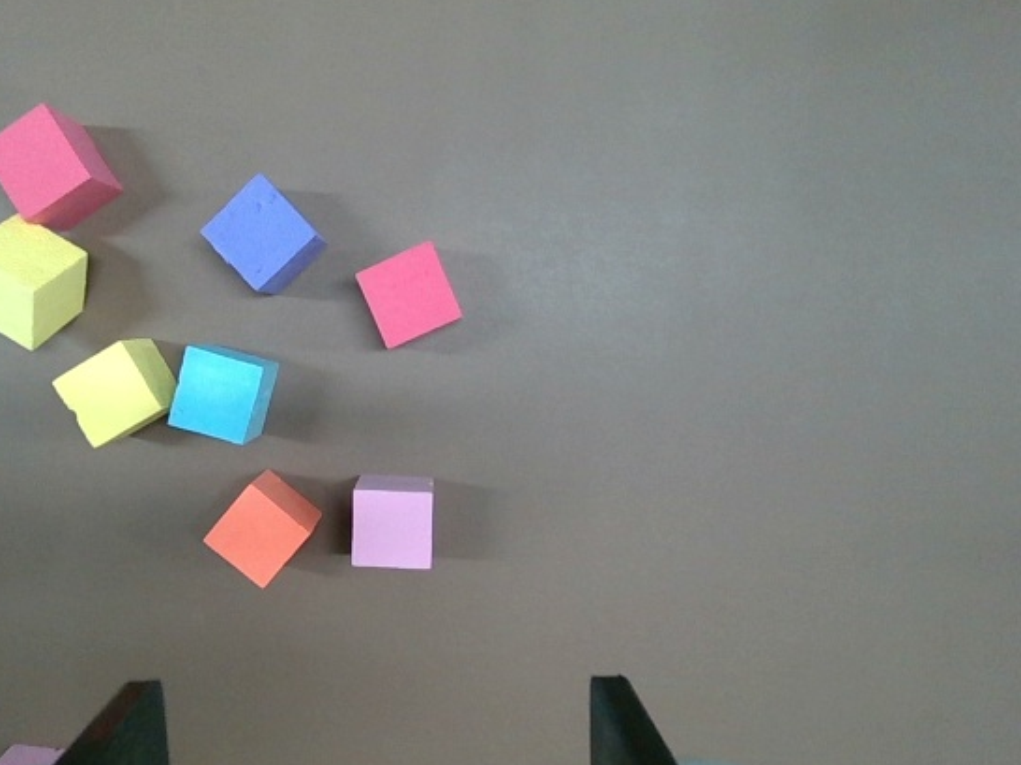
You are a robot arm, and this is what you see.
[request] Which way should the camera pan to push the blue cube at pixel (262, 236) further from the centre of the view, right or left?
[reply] right
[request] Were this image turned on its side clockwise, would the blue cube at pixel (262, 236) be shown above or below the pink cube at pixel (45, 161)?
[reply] below
